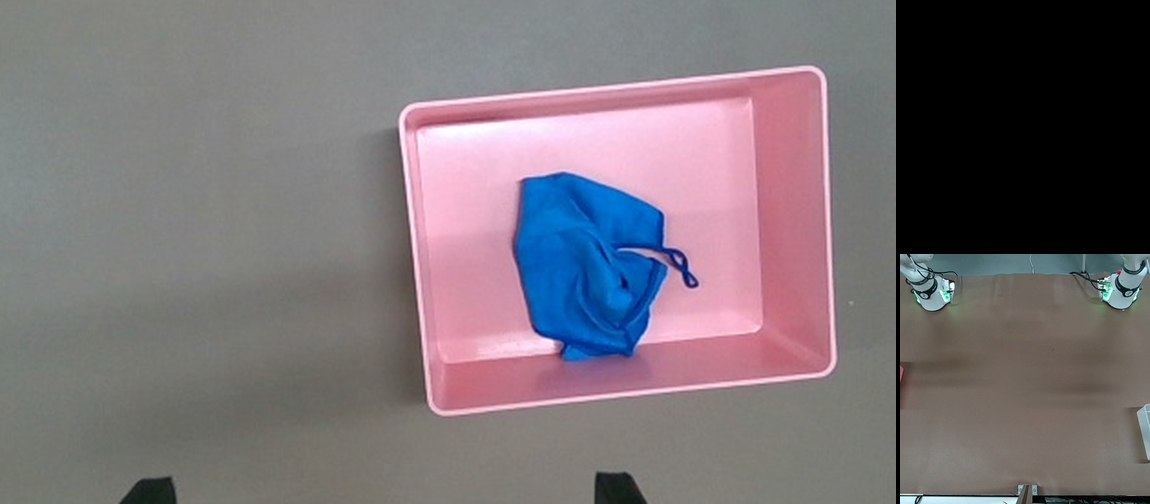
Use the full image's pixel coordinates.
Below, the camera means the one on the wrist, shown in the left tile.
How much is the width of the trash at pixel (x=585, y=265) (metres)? Looks like 0.130m.
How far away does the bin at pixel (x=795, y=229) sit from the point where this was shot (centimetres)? 57.9cm from the camera.
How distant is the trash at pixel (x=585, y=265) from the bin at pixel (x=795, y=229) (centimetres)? Somewhere around 17.3cm.
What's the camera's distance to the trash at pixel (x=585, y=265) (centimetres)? It's 59.8cm away.
